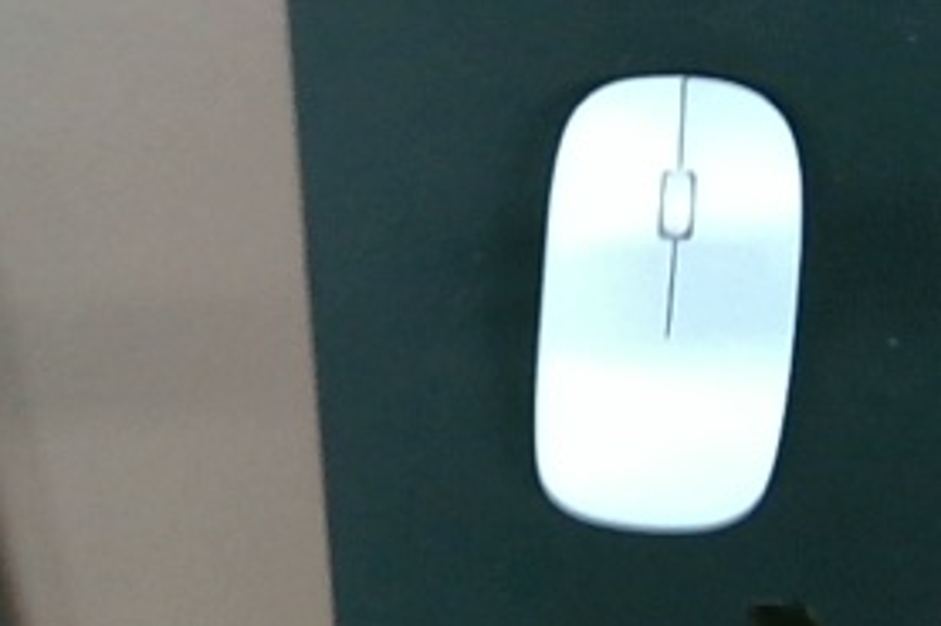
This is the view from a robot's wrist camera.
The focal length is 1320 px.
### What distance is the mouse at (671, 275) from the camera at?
0.291 m

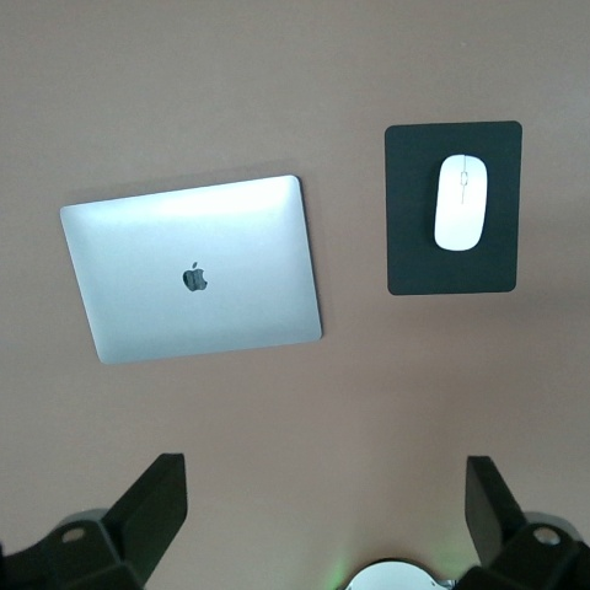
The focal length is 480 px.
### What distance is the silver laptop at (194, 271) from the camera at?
0.608 m

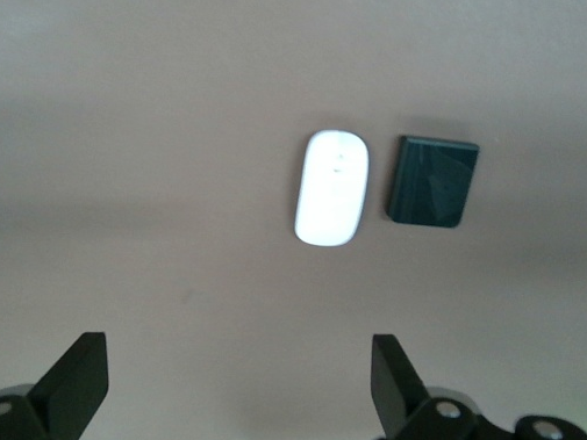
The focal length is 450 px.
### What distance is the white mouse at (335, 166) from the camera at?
0.405 m

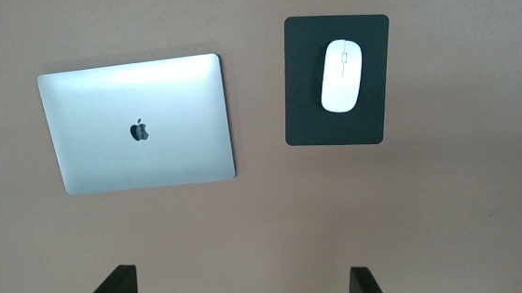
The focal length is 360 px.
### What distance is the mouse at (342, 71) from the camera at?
0.554 m

